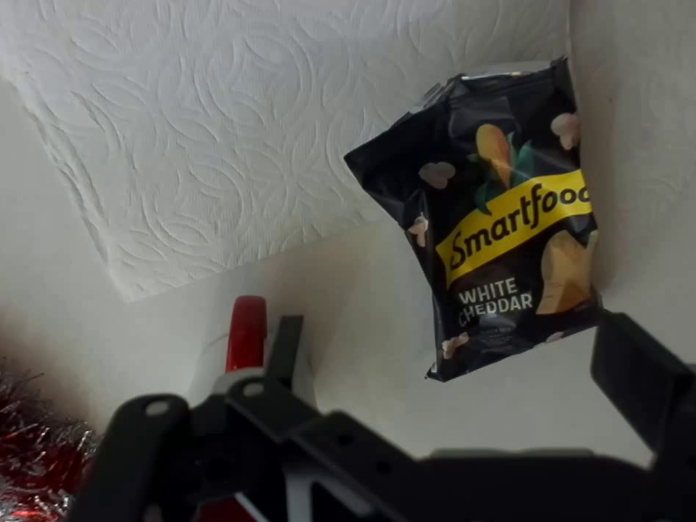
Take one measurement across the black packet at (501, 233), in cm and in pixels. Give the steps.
True span: about 14.9 cm
Opposite edges: (445, 83), (542, 342)
Span in pixels = sqrt((542 - 445)^2 + (342 - 83)^2) = 277 px
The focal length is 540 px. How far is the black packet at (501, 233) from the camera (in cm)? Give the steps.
Depth = focal length * true span / span in pixels = 540 * 14.9 / 277 = 29.0 cm
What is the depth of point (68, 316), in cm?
31.8
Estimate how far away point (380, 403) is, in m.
0.363
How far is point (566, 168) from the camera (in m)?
0.259
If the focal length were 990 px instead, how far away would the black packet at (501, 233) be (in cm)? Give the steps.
Depth = focal length * true span / span in pixels = 990 * 14.9 / 277 = 53.3 cm
